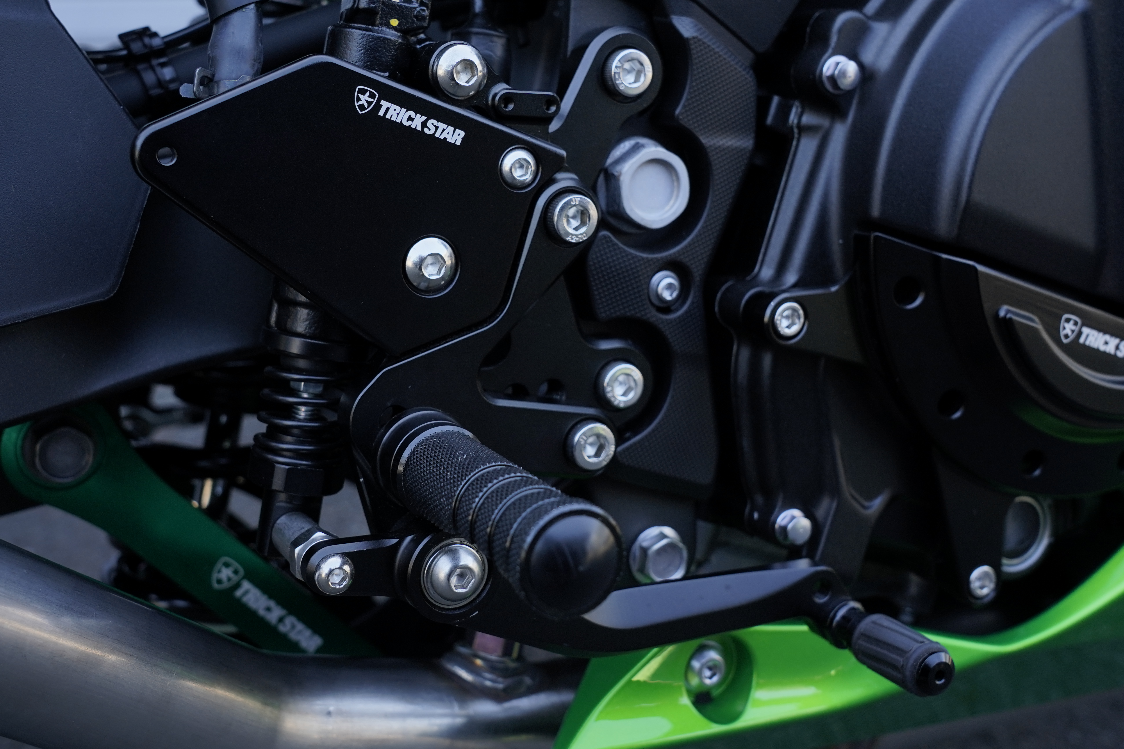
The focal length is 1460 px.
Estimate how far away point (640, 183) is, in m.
0.414
